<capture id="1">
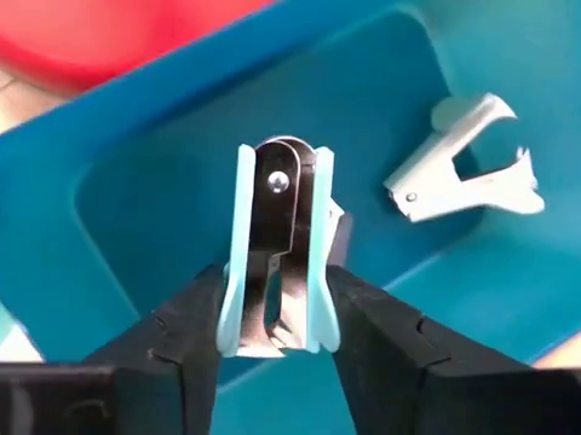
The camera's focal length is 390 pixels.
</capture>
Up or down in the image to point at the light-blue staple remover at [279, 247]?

Up.

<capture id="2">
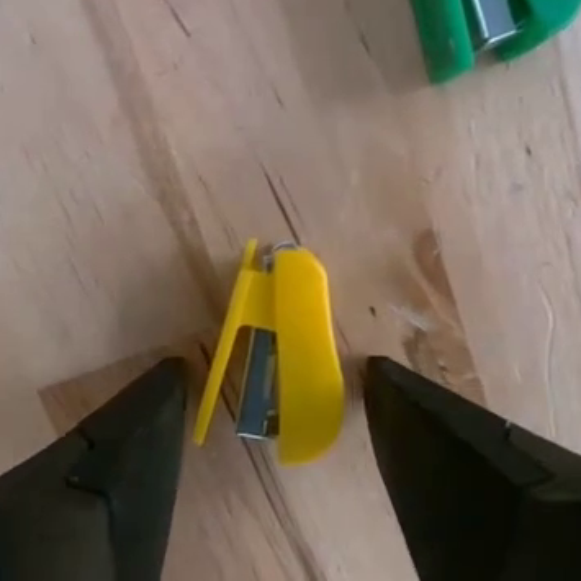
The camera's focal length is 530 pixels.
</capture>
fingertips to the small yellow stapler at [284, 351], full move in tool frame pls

Left 0.2 cm, up 1.3 cm, back 1.3 cm.

